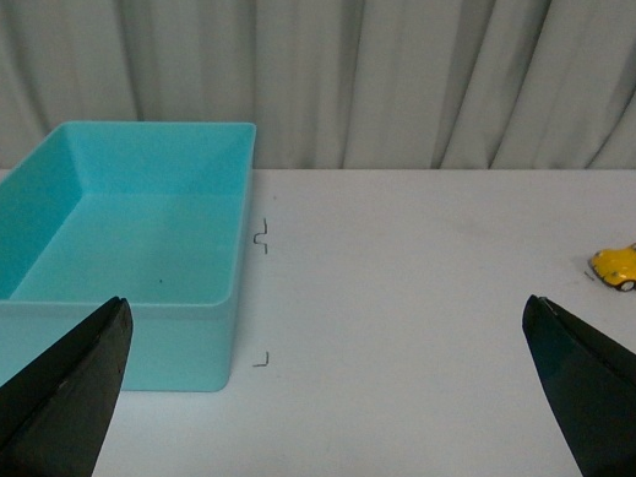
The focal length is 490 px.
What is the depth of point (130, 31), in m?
0.57
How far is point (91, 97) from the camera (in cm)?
59.3
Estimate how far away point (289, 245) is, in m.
0.54
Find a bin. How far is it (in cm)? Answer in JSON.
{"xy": [193, 340], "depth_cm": 33.7}
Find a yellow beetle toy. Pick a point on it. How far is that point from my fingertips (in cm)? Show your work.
Where the fingertips would meet: pixel (319, 301), depth: about 10.2 cm
Yellow beetle toy: pixel (635, 263), depth: about 46.6 cm
Forward = object depth - fingertip depth = 46.6 - 10.2 = 36.4 cm
Right of the fingertips: about 33.6 cm
Down from the fingertips: about 4.1 cm
Distance = sqrt(forward^2 + right^2 + down^2) = sqrt(36.4^2 + 33.6^2 + 4.1^2) = 49.7 cm
